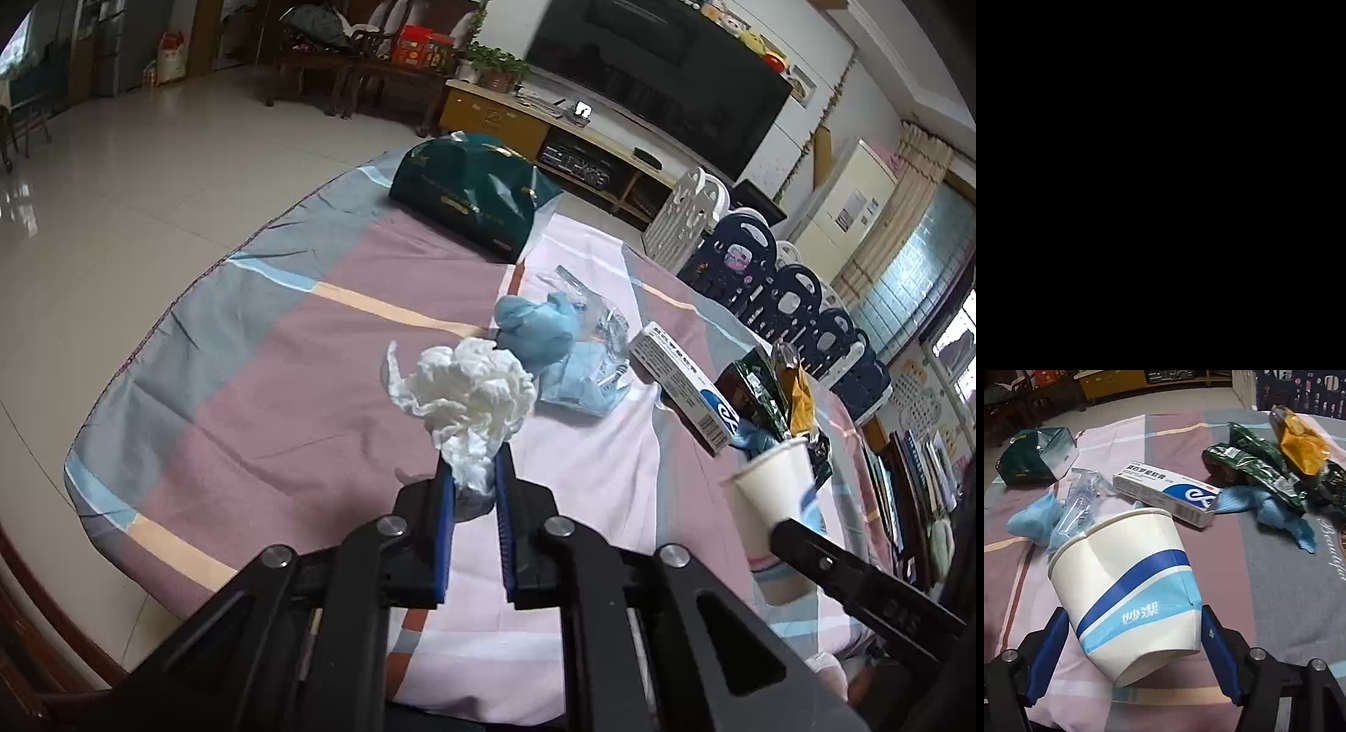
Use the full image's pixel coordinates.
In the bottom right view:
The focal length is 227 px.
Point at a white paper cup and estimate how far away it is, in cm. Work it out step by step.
Position in the image: (1124, 570)
Opposite edges: (1070, 623), (1191, 568)
Span in the image = sqrt((1191 - 1070)**2 + (623 - 568)**2) = 133 px
True span ~ 7.0 cm
Distance from the camera = focal length * true span / span in the image = 227 * 7.0 / 133 = 11.9 cm
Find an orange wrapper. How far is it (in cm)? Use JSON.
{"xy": [1300, 449], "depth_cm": 21.8}
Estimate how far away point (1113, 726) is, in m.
0.151
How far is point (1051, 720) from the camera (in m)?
0.163
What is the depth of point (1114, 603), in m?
0.106
